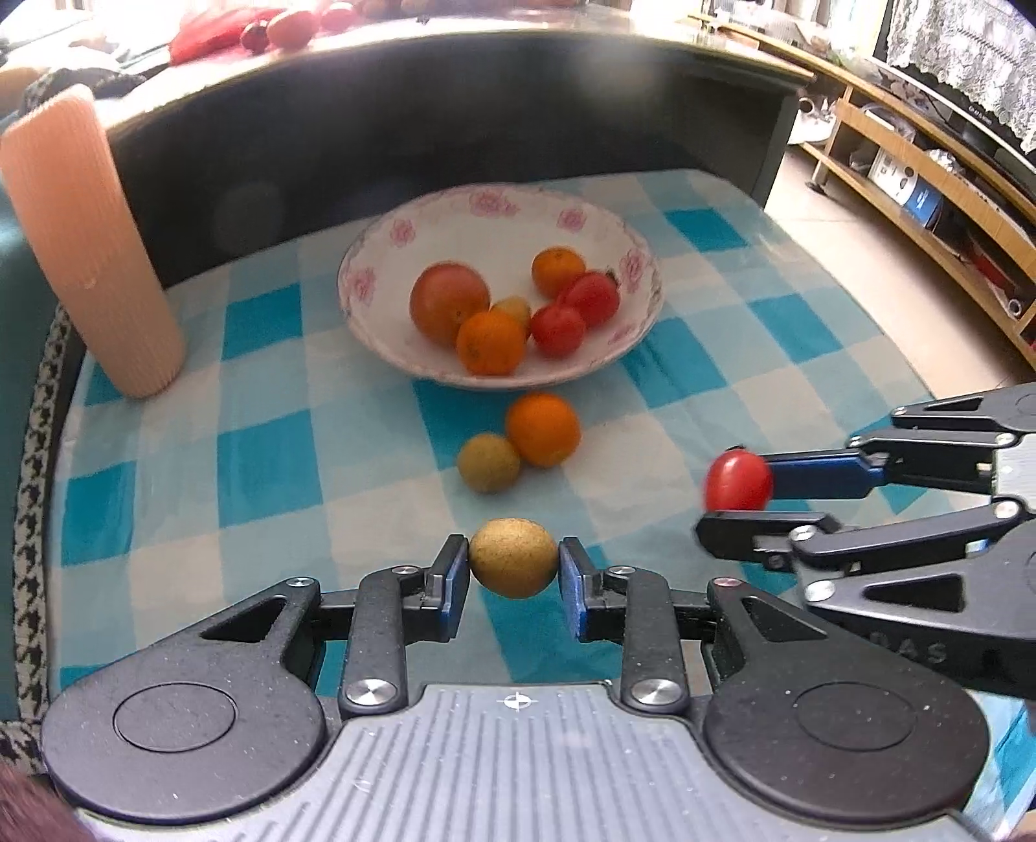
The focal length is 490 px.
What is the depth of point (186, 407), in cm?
23.5
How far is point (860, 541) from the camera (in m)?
0.10
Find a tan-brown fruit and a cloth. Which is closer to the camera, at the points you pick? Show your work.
Tan-brown fruit: pixel (513, 559), depth ≈ 13.9 cm
Cloth: pixel (272, 454), depth ≈ 22.3 cm
Depths: 13.9 < 22.3
Closer to the camera: tan-brown fruit
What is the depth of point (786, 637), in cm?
7.6
